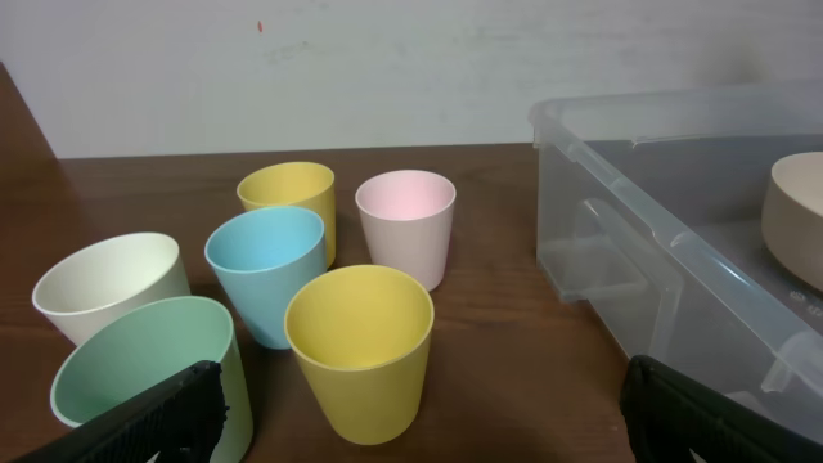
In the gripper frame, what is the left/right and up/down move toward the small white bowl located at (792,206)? Right 271 mm, then down 41 mm.
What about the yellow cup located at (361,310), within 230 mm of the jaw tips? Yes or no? Yes.
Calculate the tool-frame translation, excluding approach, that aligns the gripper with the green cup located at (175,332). Left 133 mm, then down 80 mm.
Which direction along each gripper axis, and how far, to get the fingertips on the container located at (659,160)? Right 208 mm, then down 27 mm, then forward 273 mm.
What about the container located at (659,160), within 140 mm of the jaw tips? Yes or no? No.
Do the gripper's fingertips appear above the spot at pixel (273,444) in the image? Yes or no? Yes.
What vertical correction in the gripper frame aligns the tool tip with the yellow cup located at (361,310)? Down 81 mm.
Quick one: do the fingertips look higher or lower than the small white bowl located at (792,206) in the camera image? Lower.
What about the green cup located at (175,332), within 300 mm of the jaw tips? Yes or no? Yes.
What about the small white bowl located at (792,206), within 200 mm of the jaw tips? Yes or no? No.
